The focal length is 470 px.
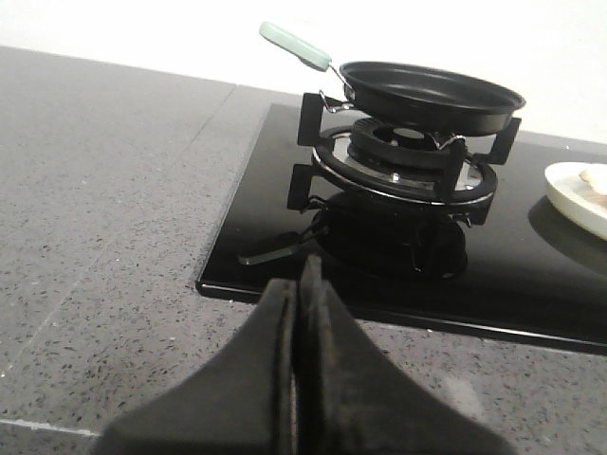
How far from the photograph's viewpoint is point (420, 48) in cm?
67.7

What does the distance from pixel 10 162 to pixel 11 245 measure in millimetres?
124

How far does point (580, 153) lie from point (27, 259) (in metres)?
0.660

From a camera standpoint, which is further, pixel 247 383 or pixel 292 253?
pixel 292 253

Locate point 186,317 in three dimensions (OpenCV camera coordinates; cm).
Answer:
(-5.9, 5.4, 23.5)

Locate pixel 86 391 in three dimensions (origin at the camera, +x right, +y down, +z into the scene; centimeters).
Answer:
(-8.6, 7.3, 18.8)

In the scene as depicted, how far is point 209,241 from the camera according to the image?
0.990ft

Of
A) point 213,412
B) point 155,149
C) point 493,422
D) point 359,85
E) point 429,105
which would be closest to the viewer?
point 213,412

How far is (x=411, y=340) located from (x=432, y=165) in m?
0.199

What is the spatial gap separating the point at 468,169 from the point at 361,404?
1.405ft

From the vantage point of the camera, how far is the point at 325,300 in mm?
102

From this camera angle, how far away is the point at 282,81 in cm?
70.5

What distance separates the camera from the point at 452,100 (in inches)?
18.59

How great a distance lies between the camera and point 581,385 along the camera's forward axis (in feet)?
0.770

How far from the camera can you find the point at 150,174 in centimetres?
37.9

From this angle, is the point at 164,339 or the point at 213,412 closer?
the point at 213,412

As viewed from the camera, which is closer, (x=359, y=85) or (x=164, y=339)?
(x=164, y=339)

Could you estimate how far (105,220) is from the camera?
0.305 m

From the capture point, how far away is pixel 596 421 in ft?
0.704

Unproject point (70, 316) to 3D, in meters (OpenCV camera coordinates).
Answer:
(-0.110, 0.051, 0.223)

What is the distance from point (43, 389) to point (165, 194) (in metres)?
0.184

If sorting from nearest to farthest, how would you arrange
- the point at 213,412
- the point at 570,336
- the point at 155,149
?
the point at 213,412 → the point at 570,336 → the point at 155,149

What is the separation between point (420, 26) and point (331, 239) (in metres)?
0.465
